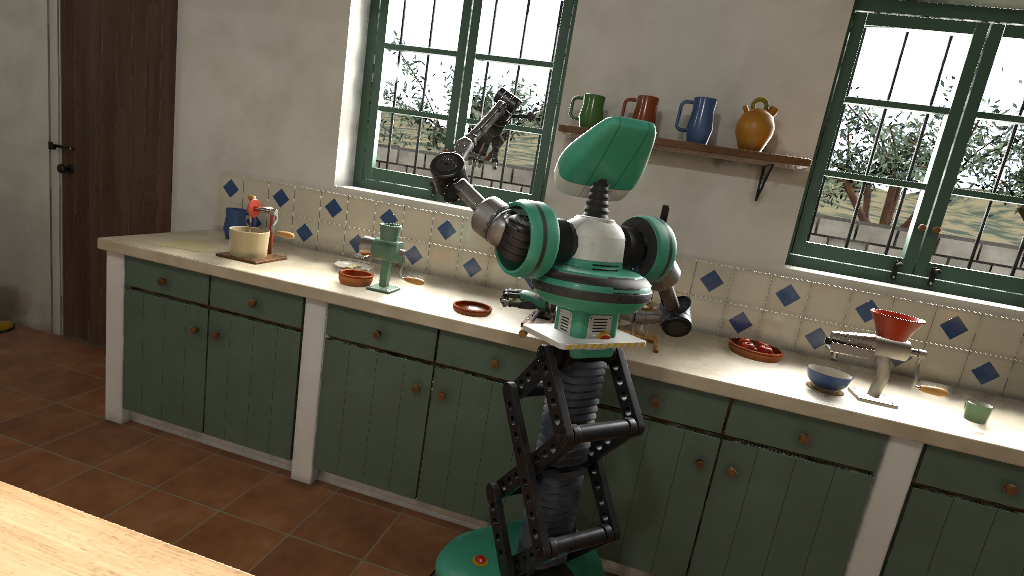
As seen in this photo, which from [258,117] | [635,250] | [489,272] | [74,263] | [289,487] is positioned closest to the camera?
[635,250]

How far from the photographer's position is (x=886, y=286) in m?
2.183

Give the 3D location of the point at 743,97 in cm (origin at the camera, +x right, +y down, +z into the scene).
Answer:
(92.9, -76.4, 220.4)

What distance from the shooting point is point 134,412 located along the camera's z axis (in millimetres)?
2552

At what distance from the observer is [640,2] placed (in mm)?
2244

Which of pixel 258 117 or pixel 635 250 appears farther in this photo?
pixel 258 117

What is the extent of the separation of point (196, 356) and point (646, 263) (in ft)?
6.358

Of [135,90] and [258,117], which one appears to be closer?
[258,117]

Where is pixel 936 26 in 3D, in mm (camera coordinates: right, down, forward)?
(1660, -1022, 2148)

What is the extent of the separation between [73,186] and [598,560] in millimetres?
3475

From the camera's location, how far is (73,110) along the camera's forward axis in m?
3.091

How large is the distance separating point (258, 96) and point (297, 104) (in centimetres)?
22.6

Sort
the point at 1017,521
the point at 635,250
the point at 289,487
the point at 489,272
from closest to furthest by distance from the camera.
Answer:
the point at 635,250 < the point at 1017,521 < the point at 289,487 < the point at 489,272

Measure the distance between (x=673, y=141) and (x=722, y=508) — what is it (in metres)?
1.331

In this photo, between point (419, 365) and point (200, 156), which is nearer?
point (419, 365)

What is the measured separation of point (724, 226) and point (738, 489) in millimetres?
1046

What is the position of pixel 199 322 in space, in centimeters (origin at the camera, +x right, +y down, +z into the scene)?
(-131.3, 14.5, 230.8)

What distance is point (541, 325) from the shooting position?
1.492m

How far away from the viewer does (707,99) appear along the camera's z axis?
6.754 feet

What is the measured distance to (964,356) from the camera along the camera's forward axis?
2147 mm

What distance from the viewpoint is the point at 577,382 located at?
1438 mm

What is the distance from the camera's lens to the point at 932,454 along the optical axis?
168.1 cm

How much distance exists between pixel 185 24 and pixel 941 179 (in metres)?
3.569
